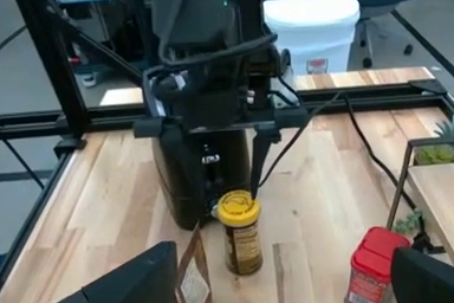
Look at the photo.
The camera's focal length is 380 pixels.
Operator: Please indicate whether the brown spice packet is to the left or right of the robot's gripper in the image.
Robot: left
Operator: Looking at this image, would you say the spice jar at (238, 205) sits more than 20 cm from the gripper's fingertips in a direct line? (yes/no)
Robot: yes
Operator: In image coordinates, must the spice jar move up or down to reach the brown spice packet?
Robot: down
